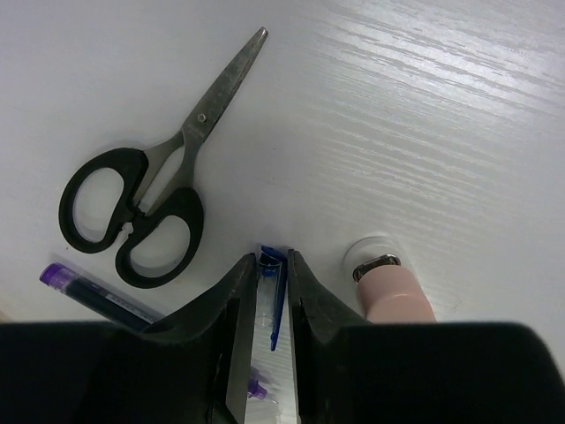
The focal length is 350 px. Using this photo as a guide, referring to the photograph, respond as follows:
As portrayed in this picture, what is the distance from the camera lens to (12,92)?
136 mm

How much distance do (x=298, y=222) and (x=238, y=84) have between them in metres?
0.058

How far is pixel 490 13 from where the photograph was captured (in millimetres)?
117

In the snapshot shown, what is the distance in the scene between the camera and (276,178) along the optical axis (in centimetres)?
13.8

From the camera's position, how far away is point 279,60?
126mm

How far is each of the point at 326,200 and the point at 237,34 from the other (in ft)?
0.228

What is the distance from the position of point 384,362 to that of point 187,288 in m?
0.136

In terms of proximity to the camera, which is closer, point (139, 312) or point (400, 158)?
point (400, 158)

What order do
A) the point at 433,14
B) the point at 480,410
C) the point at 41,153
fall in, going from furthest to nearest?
the point at 41,153 → the point at 433,14 → the point at 480,410

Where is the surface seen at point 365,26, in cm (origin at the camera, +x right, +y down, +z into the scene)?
(2.8, -6.6, 12.1)

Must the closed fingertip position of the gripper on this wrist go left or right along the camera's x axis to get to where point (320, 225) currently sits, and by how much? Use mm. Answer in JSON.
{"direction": "right", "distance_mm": 20}

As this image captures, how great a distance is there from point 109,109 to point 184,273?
0.074 m

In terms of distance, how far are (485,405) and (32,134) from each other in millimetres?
170

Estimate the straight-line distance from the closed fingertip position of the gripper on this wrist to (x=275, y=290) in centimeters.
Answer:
1.4

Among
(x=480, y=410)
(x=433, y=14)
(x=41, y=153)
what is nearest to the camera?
(x=480, y=410)

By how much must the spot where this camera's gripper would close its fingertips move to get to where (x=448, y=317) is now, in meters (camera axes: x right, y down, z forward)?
(0.076, 0.025, 0.001)

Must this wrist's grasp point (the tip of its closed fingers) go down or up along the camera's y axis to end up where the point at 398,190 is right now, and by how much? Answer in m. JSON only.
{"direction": "up", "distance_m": 0.029}

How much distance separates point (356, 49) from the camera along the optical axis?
123 millimetres

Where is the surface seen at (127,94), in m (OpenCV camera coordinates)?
(-0.060, -0.046, 0.133)

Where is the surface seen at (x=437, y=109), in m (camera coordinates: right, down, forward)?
(0.056, -0.039, 0.127)

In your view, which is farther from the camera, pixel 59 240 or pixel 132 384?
pixel 59 240

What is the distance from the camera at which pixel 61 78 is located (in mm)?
133

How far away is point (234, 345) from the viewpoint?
0.079 metres

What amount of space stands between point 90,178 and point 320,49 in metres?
0.105

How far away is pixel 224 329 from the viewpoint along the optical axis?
76 mm

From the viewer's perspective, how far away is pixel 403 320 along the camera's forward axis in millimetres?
107
